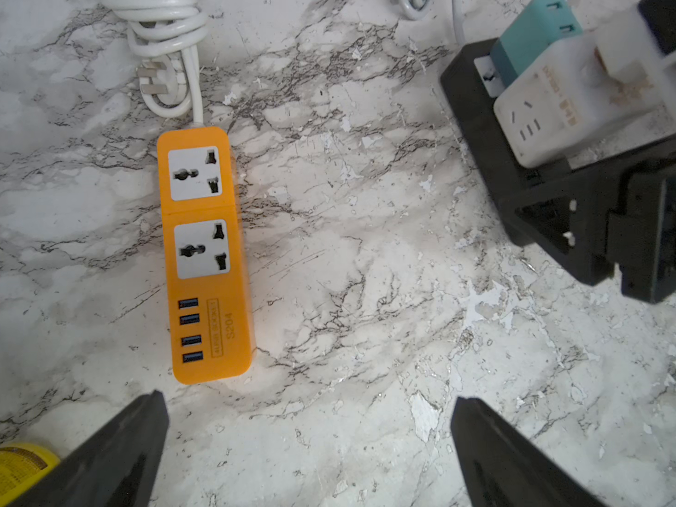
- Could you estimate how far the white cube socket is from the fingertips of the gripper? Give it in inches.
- Right now, the white cube socket is 8.3 in from the gripper tips.
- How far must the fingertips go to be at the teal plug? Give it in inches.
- Measured from the fingertips, the teal plug is 10.0 in away.
